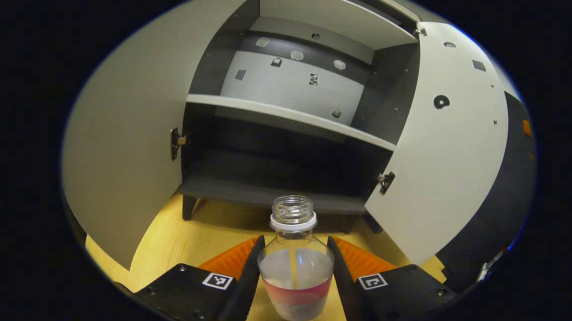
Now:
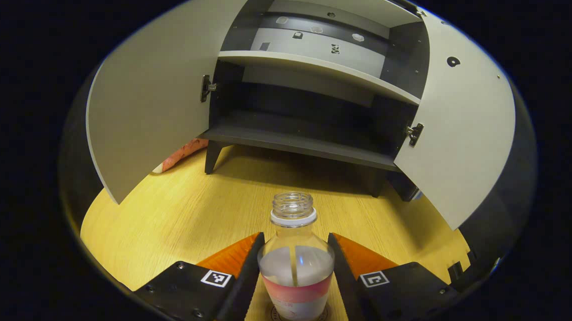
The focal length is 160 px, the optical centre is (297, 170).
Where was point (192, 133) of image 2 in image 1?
[167, 192]
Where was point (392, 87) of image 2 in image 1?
[365, 136]
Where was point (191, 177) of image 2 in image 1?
[171, 223]
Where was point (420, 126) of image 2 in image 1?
[392, 174]
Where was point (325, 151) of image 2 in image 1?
hidden
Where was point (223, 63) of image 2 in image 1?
[193, 104]
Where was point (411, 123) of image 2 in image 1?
[383, 170]
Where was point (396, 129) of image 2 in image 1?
[369, 170]
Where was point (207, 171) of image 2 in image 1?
[185, 218]
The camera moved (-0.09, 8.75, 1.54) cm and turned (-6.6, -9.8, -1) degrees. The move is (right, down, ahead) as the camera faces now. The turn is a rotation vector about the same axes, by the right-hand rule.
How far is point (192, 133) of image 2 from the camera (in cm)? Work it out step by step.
In image 1: (167, 192)
Lens distortion: too large to triangulate
Depth by eye ≈ 22.8 cm
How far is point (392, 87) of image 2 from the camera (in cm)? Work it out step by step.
In image 1: (365, 136)
Lens distortion: too large to triangulate
Depth by eye ≈ 24.9 cm
